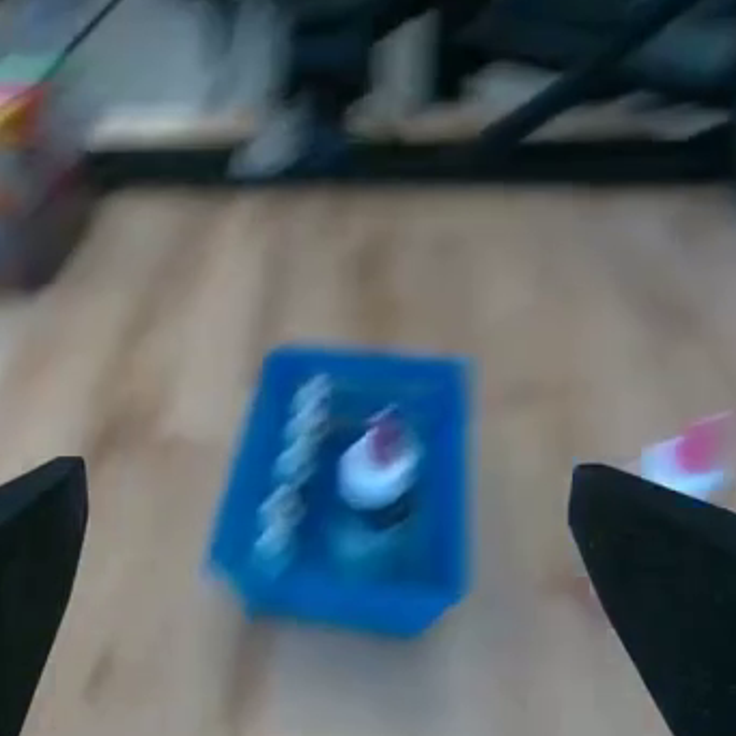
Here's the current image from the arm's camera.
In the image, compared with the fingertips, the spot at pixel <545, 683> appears lower.
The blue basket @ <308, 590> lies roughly 220 mm from the fingertips.
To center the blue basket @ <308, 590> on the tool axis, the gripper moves 7 mm to the right and 146 mm down.
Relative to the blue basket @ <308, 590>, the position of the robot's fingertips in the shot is higher.
